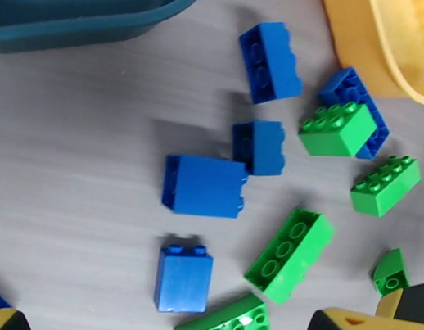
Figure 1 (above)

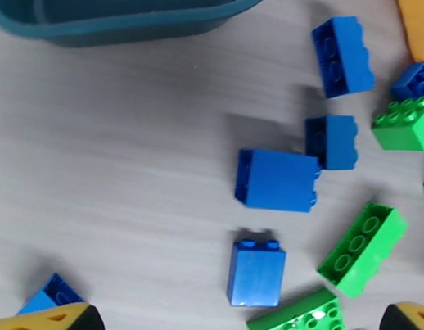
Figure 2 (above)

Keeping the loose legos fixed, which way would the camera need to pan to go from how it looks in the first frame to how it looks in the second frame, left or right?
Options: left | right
left
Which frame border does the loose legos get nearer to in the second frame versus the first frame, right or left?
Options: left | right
right
